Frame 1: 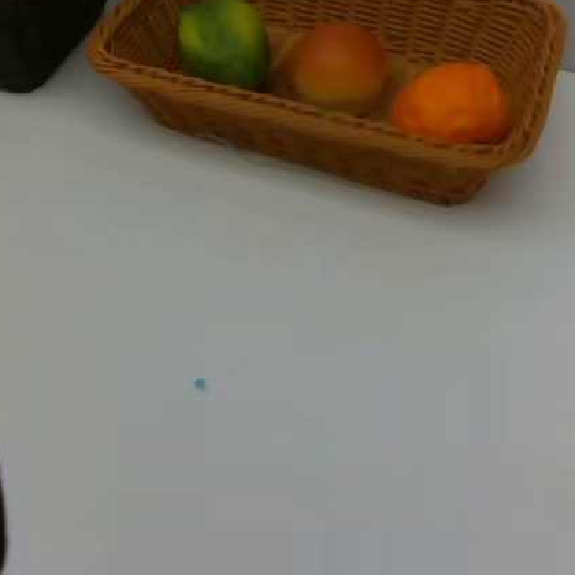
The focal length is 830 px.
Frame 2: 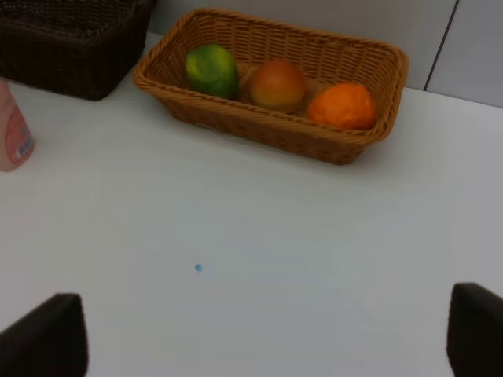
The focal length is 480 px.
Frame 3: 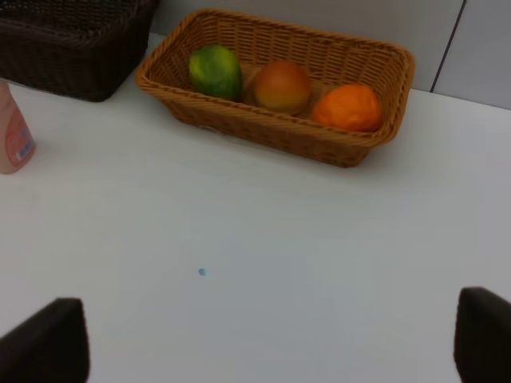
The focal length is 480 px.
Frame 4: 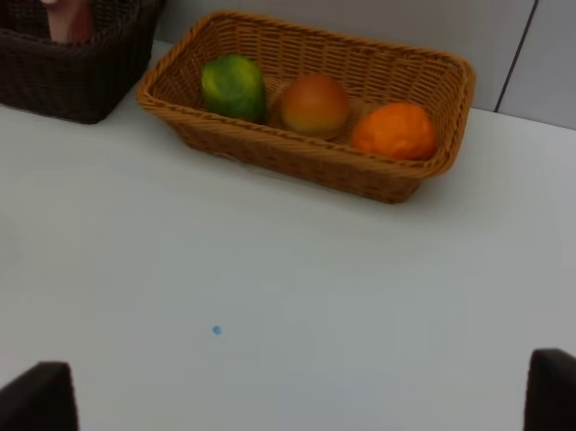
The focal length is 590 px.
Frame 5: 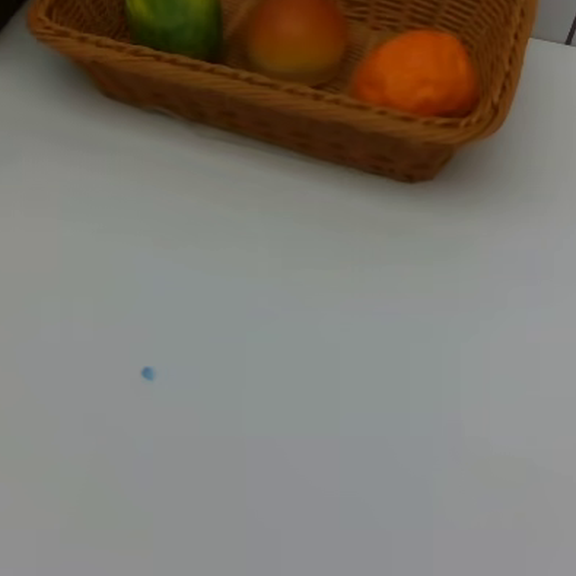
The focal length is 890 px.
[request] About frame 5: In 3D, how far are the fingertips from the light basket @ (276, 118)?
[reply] 0.408 m.
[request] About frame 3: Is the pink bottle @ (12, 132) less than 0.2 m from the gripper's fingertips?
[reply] No.
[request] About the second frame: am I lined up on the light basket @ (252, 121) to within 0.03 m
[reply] No.
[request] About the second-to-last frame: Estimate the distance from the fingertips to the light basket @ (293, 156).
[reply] 0.407 m.
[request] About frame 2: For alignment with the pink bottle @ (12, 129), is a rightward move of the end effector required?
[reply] No.
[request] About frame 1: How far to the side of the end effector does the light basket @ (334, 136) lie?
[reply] Right: 0.031 m.
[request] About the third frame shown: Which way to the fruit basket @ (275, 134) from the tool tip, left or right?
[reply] Right.
